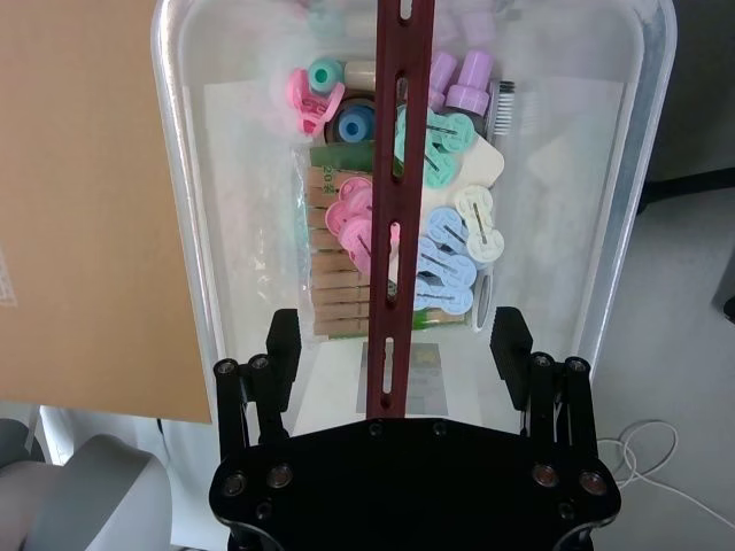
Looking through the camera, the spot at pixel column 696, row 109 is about 32.7in away.
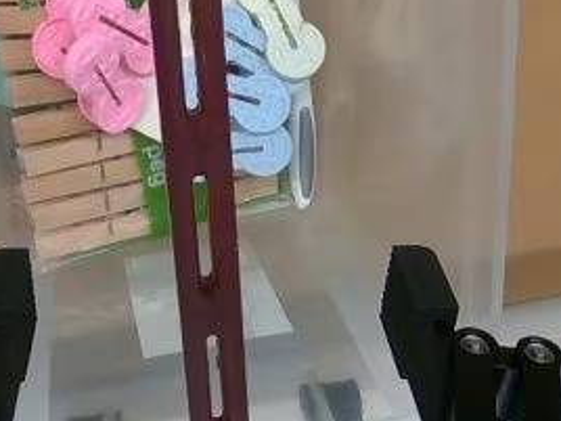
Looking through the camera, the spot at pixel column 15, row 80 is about 13.1in away.
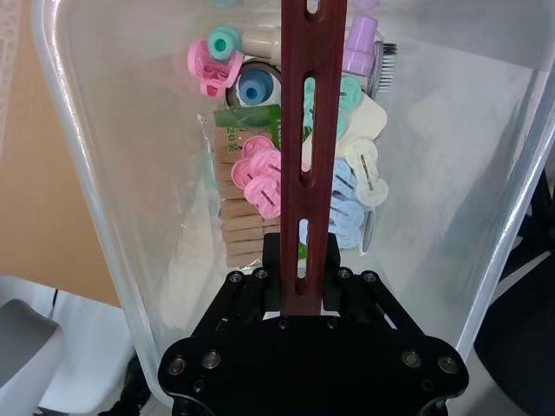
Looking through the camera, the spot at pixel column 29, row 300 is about 24.4in away.
